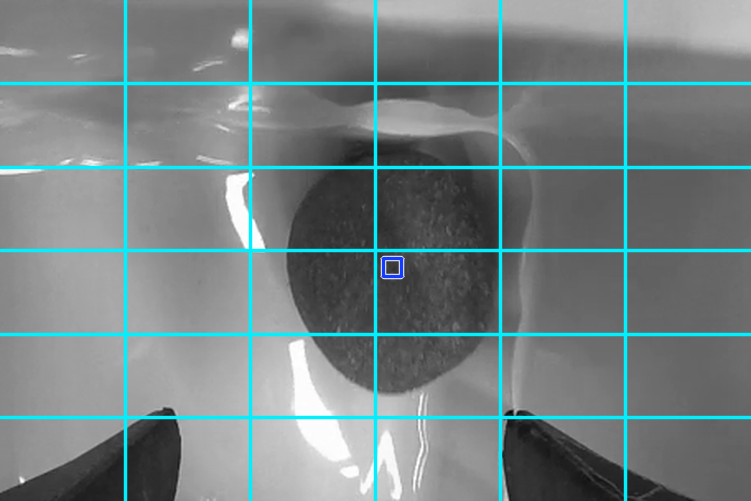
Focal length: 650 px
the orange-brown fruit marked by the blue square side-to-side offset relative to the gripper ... Right 1.4 centimeters.
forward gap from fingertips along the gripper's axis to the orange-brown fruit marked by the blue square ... 4.2 centimeters.
